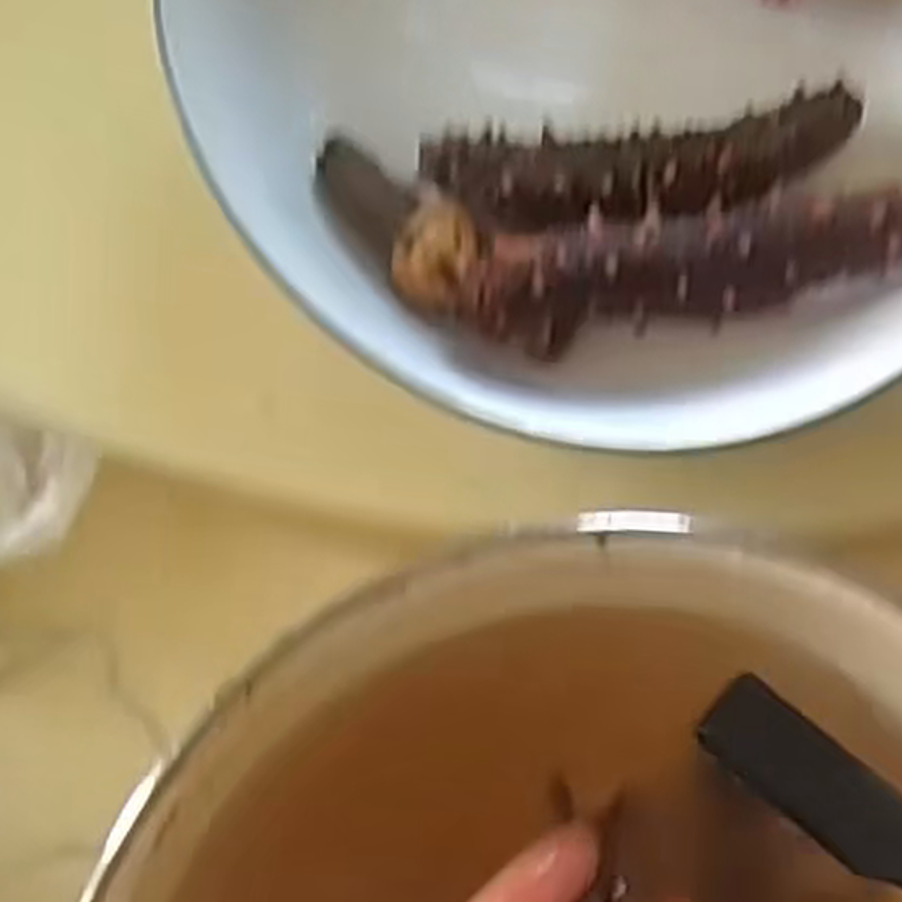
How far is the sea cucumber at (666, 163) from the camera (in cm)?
26.9
